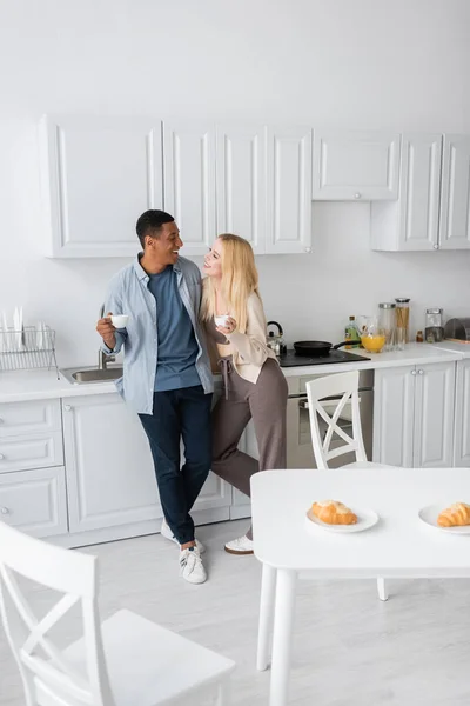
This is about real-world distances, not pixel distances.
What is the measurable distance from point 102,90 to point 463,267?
8.40ft

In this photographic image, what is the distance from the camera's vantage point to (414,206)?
4258mm

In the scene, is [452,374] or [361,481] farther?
[452,374]

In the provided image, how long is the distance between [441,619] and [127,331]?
174cm

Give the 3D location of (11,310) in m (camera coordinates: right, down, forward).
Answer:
(-1.12, -0.21, 3.73)

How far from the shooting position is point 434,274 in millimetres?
4801

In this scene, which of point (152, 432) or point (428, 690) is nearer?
point (428, 690)

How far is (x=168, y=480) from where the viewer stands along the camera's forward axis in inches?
133

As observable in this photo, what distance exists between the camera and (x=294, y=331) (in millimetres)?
4371

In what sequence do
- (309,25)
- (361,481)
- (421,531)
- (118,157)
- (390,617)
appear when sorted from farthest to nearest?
(309,25) > (118,157) > (390,617) > (361,481) > (421,531)

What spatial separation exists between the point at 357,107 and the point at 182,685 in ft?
11.5

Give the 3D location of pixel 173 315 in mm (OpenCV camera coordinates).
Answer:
(-271, -163, 3293)

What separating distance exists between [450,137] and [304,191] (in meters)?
1.02

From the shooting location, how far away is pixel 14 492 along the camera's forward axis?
3359 mm

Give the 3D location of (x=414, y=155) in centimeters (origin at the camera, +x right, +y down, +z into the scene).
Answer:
(100, -110, 418)

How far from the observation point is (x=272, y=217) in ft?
12.6

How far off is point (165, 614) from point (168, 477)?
0.62 m

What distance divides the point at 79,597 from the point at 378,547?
2.56 feet

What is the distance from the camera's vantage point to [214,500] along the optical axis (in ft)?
12.4

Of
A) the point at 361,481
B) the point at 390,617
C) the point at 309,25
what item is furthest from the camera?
the point at 309,25

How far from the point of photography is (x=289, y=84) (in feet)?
13.6

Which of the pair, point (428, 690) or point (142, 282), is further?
point (142, 282)

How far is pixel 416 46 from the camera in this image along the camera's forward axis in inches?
175
